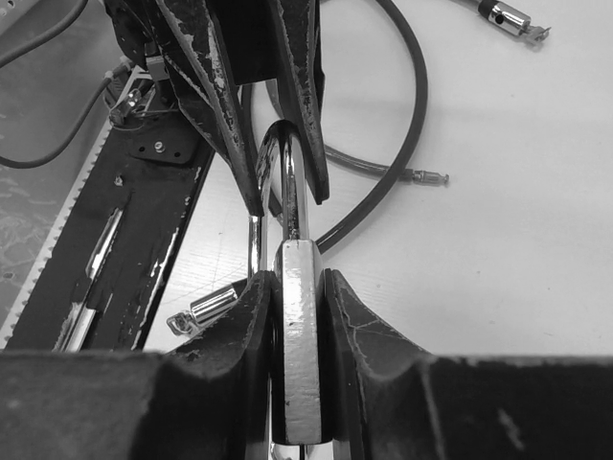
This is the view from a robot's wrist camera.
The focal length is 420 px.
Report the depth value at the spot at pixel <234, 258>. 37.8 cm.
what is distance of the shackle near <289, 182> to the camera 13.2 cm.
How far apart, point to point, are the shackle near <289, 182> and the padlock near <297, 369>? 5.9 cm.
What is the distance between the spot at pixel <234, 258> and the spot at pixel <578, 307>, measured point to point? 29.5 cm.
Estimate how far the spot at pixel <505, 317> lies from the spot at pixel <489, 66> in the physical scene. 27.6 cm.
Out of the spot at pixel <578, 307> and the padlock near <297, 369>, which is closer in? The padlock near <297, 369>.
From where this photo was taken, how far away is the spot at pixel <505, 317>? 33.8 cm.
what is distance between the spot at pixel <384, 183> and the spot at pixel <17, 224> 36.1 cm.
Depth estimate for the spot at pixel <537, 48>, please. 45.4 cm.
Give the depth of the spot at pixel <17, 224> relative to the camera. 40.8 cm.
